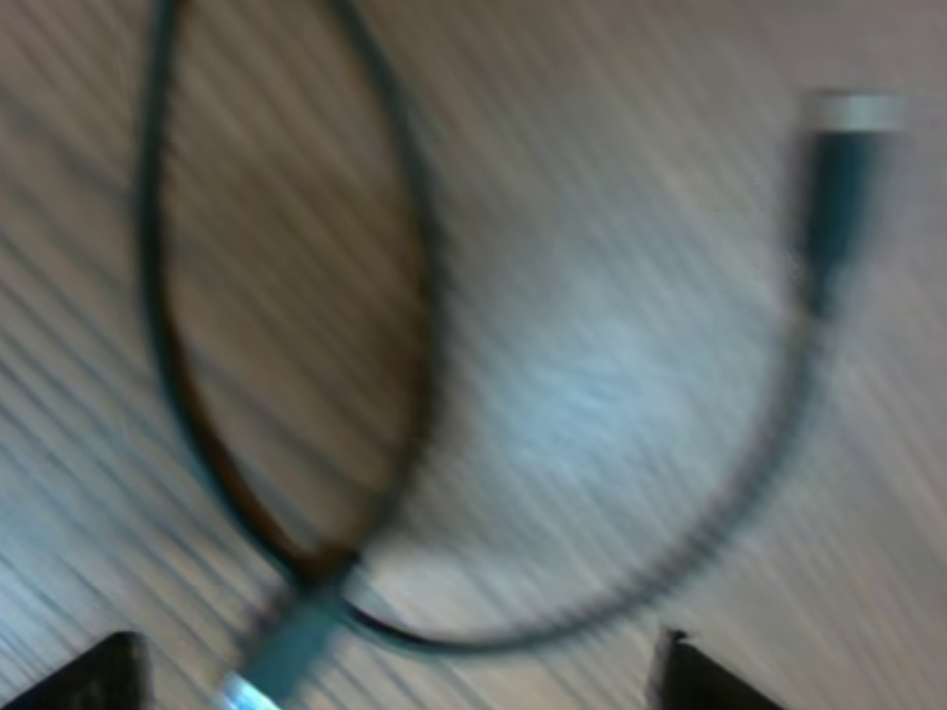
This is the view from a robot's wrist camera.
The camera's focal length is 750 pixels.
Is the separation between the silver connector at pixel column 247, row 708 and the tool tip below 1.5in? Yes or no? no
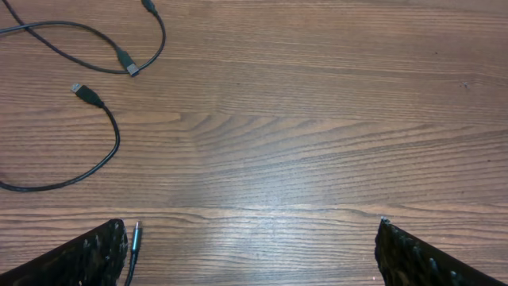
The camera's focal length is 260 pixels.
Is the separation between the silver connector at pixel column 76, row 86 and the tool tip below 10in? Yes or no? no
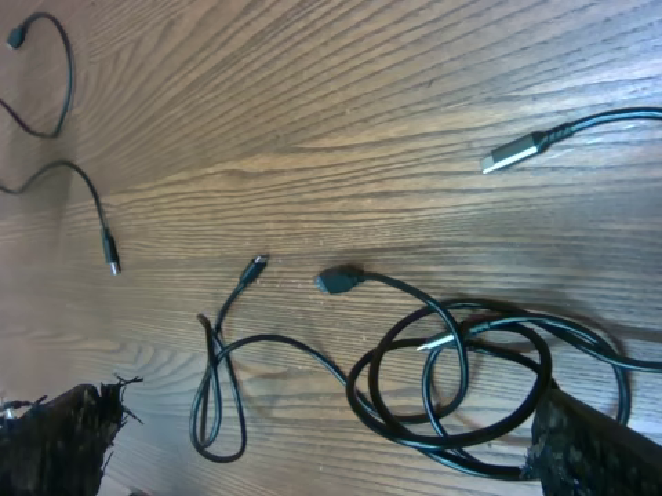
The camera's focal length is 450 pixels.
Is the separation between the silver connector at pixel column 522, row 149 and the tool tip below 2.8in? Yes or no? no
